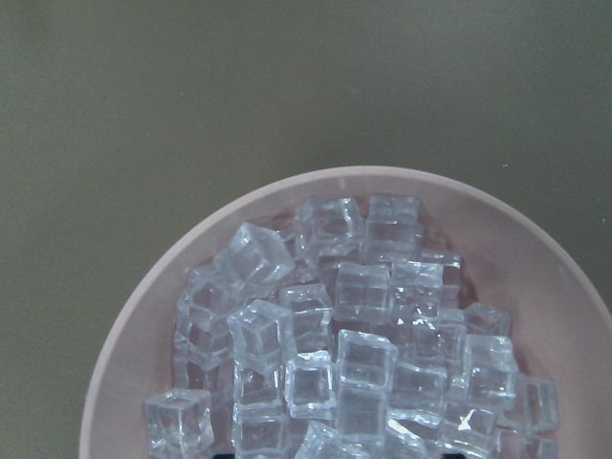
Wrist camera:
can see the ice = True.
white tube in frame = False.
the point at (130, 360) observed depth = 16.7 centimeters.
